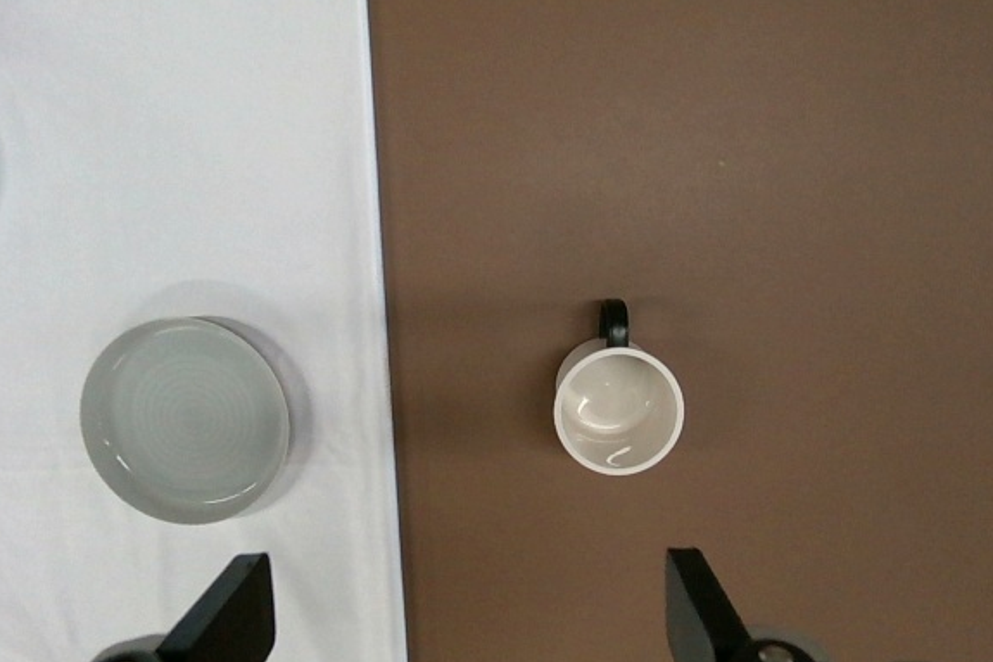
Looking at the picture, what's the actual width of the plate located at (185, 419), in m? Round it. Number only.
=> 0.18
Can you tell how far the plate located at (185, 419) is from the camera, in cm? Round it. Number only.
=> 59
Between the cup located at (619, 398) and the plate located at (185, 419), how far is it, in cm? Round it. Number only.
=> 38
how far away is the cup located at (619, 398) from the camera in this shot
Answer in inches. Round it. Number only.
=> 22
